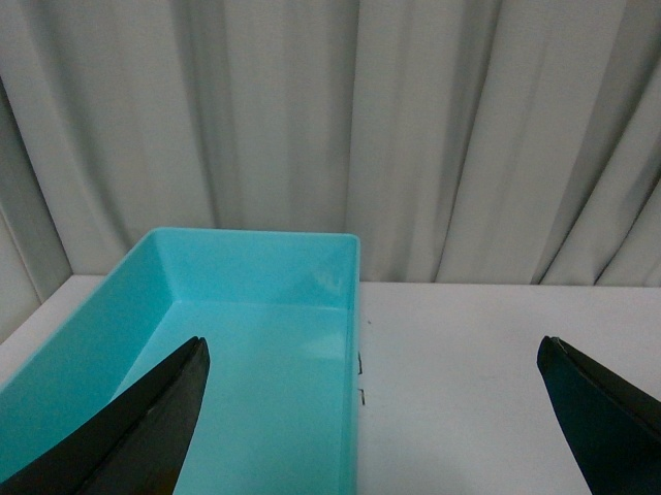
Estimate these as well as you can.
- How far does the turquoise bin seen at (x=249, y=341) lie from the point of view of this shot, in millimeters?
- 458 mm
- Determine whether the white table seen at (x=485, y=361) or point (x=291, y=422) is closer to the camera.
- point (x=291, y=422)
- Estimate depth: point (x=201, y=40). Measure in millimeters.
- 409 mm
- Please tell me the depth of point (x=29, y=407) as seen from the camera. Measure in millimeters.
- 296 mm
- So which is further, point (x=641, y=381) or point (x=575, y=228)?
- point (x=575, y=228)
